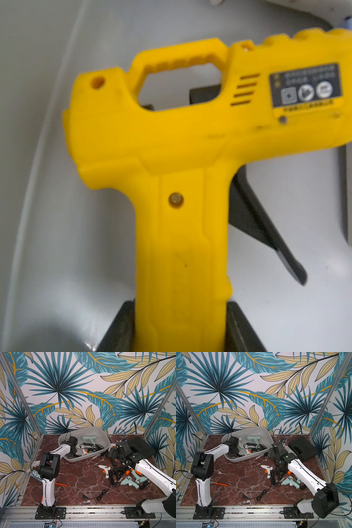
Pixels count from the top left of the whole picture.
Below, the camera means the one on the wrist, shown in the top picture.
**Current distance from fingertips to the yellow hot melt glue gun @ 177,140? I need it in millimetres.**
66mm, roughly.

